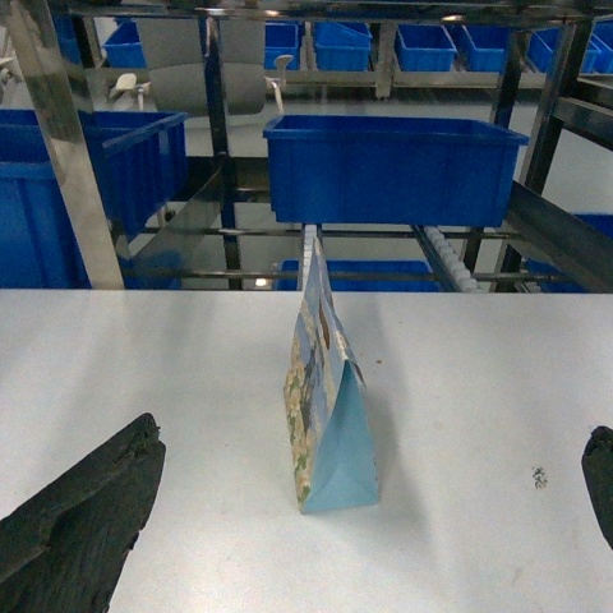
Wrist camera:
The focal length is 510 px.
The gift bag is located 0.22m from the end effector's fingertips.
